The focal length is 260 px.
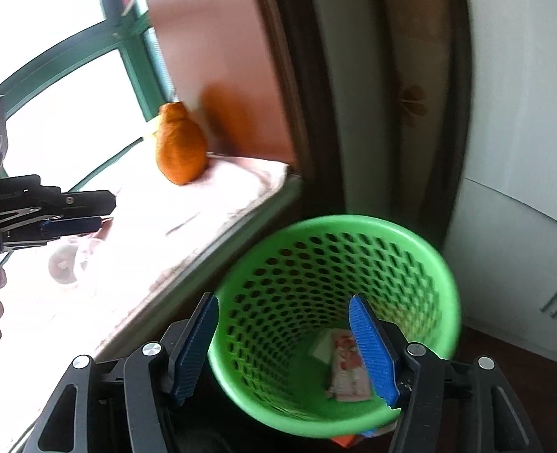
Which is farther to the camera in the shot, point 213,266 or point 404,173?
point 404,173

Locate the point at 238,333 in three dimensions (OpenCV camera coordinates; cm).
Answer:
(-5.0, 13.3, 30.0)

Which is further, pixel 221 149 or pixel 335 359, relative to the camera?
pixel 221 149

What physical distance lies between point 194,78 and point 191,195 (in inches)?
8.24

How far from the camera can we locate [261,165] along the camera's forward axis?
396 millimetres

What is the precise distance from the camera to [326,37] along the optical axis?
28.3 cm

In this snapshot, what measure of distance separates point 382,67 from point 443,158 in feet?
0.847

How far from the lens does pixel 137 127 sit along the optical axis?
0.835 m

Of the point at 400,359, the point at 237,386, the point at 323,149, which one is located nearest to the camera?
the point at 400,359

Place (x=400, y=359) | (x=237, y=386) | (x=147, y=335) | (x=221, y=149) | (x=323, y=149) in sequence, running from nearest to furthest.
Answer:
(x=400, y=359) → (x=237, y=386) → (x=147, y=335) → (x=323, y=149) → (x=221, y=149)

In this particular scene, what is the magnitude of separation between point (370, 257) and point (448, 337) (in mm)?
182

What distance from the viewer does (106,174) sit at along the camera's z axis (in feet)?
2.272

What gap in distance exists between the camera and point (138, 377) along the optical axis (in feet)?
0.189

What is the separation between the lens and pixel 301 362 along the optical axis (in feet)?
1.340

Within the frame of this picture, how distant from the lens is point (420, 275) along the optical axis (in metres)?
0.280

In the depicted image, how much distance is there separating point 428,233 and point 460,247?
0.592ft

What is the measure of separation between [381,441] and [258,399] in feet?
1.049

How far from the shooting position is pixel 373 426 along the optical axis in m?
0.147

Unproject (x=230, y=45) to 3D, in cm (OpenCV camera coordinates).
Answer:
(-6.5, -24.4, 28.1)

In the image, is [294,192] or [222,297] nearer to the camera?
[222,297]

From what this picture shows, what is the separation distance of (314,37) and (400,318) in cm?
42.2

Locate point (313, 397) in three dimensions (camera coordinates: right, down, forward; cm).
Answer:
(5.7, 28.1, 35.4)

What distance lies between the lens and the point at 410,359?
0.066 metres
